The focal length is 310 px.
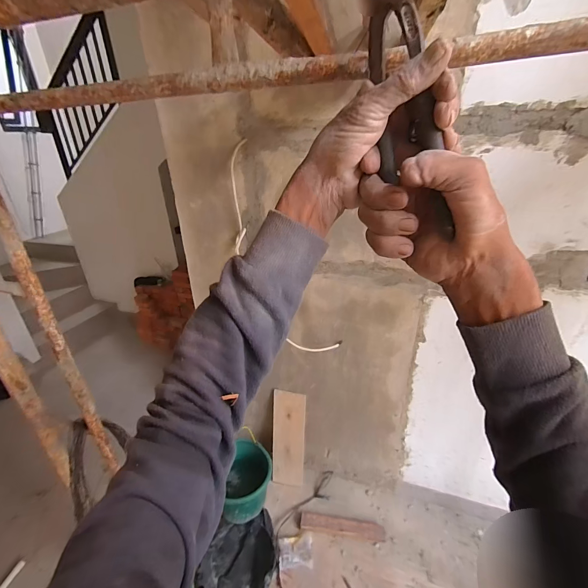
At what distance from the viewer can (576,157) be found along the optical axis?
749mm

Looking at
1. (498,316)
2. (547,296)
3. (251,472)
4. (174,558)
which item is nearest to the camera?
(174,558)

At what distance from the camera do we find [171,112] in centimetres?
101.4

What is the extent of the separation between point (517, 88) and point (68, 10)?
0.874 metres

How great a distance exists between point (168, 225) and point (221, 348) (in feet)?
7.694

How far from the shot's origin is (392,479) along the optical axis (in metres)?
1.371

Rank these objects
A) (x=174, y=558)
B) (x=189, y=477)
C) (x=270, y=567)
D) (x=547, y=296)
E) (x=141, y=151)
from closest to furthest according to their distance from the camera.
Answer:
1. (x=174, y=558)
2. (x=189, y=477)
3. (x=547, y=296)
4. (x=270, y=567)
5. (x=141, y=151)

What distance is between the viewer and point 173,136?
3.444ft

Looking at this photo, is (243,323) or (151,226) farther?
(151,226)

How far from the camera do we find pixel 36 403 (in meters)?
0.713

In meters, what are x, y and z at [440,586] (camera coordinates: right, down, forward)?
(0.504, 1.004, 1.068)

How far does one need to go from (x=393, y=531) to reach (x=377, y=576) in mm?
185

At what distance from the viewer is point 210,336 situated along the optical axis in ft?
0.845

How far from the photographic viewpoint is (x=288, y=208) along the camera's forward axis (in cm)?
27.3

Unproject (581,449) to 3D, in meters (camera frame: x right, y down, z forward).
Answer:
(0.196, 0.106, 0.212)

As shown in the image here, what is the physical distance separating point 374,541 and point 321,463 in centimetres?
37.4

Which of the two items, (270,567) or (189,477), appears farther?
(270,567)

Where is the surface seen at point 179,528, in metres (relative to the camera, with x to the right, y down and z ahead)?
(-0.070, 0.143, 0.190)

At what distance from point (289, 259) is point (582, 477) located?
25.9 centimetres

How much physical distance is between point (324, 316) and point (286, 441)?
2.158 ft

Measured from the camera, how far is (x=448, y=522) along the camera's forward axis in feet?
4.164

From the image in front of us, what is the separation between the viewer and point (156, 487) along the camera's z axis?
0.194 meters

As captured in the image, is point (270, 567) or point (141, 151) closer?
point (270, 567)
